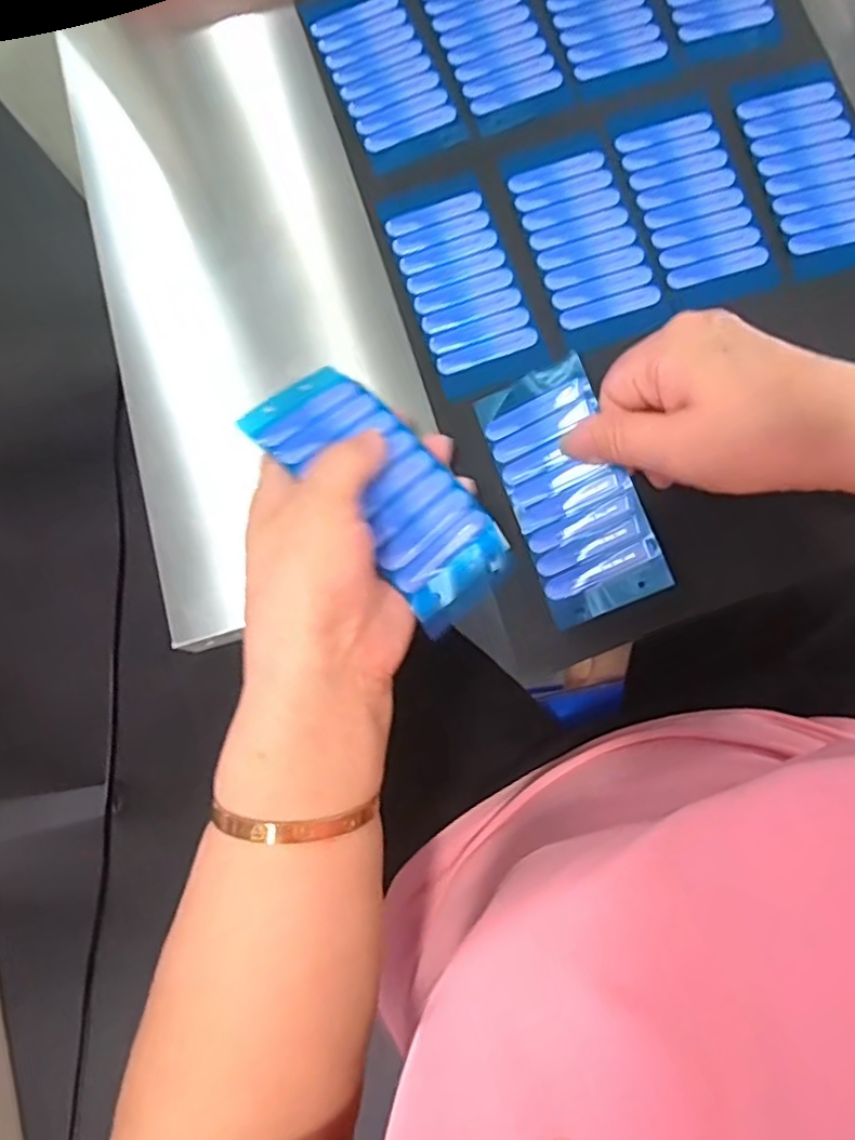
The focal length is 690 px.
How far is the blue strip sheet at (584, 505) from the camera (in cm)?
31.6
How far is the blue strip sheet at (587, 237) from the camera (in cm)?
34.9
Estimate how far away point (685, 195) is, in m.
0.35
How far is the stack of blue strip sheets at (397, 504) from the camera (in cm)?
29.4
